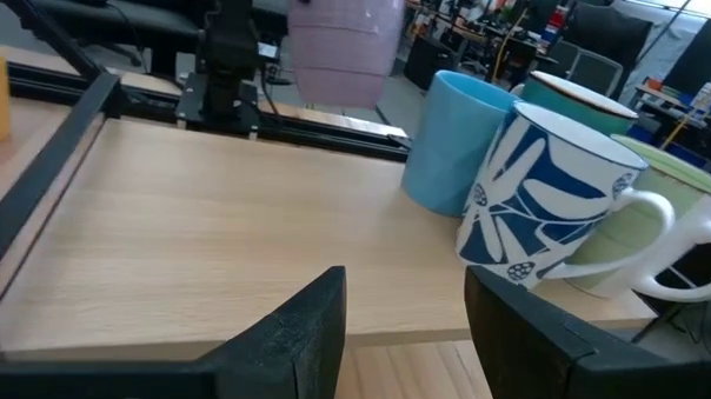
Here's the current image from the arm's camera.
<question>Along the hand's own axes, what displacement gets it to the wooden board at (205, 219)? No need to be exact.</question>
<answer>11 centimeters to the left, 3 centimeters down, 11 centimeters forward.</answer>
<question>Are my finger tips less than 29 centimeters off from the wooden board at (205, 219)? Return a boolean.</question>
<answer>True</answer>
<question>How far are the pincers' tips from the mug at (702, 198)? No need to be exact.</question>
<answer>Approx. 22 centimeters.</answer>
